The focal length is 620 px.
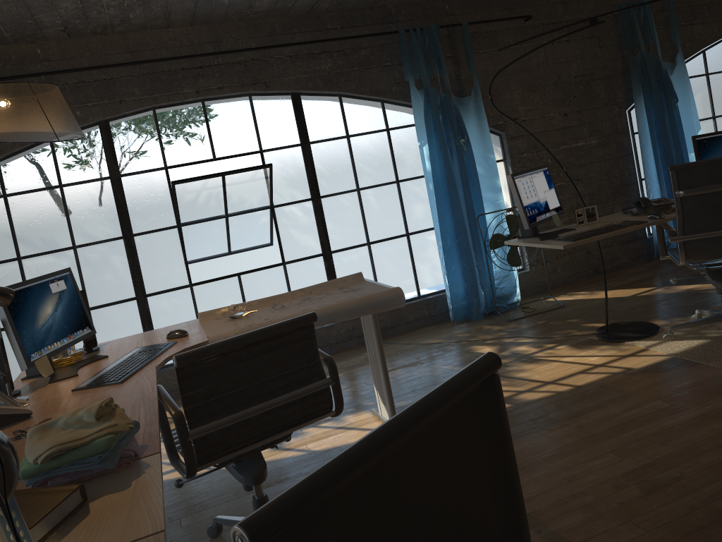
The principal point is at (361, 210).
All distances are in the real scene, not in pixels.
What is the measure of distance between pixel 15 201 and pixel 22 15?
17459 millimetres

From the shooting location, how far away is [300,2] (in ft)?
14.1

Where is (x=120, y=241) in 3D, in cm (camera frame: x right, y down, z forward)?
(-691, 90, 1786)

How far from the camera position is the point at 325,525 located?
594mm

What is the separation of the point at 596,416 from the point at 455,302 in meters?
2.02

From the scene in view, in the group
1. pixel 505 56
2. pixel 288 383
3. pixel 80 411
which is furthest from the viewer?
pixel 505 56

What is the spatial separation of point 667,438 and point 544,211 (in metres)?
1.37

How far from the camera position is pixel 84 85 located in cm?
412

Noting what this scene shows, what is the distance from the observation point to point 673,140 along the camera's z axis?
547cm

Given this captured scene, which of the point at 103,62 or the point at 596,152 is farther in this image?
the point at 596,152

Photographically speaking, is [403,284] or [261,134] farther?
[261,134]

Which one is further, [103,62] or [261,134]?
[261,134]

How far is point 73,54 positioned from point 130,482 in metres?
3.50

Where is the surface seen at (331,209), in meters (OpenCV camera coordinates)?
(-0.80, -0.03, 16.67)

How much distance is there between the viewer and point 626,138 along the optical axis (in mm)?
5563

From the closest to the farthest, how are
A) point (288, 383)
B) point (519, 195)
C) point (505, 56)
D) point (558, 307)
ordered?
point (288, 383) → point (519, 195) → point (558, 307) → point (505, 56)

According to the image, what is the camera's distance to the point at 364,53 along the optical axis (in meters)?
4.76

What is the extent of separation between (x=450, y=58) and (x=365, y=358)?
7.99ft

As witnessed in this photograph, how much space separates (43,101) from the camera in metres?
2.30

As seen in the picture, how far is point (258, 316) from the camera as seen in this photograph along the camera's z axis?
282 cm

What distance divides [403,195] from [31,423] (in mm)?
14224

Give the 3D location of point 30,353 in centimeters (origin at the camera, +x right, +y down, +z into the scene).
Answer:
(-121, 52, 229)

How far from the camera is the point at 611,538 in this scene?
1972mm
